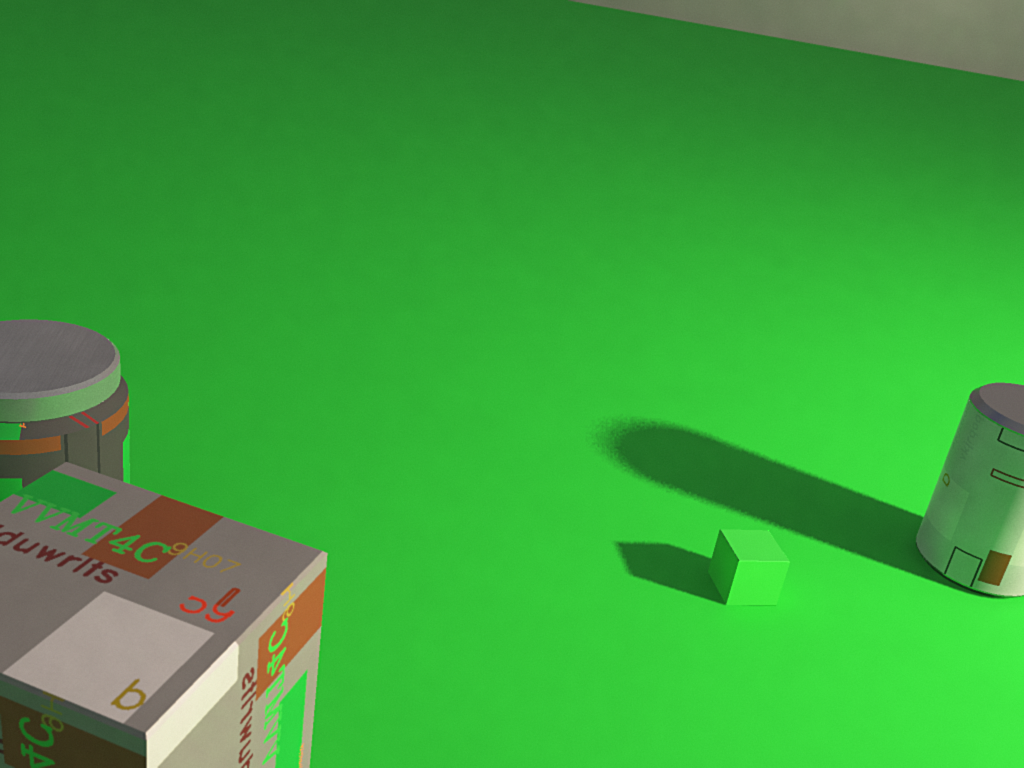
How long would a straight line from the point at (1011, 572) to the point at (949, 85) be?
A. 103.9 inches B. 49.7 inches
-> A.
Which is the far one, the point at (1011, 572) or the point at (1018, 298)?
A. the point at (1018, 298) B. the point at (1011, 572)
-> A.
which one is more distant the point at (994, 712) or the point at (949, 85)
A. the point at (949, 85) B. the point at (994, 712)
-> A.
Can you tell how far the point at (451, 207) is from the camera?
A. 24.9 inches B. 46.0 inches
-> B.
